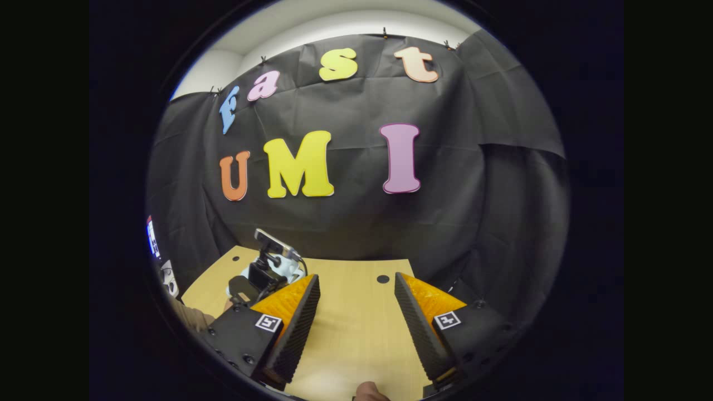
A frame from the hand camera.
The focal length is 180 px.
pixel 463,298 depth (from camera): 0.876 meters.
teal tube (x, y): Teal tube not found.
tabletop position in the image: 356,312
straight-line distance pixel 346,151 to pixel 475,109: 0.730 meters.
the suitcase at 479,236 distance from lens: Not found.
